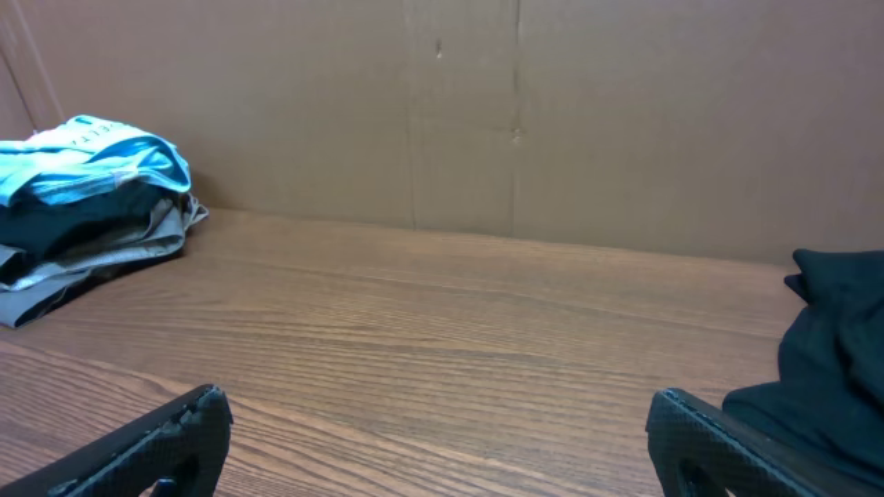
Is the black fabric at (818, 409) left or right of the gripper, and by how much?
Answer: right 27.4 cm
What's the camera depth reading for the black fabric at (818, 409)?
Answer: 32.0 cm
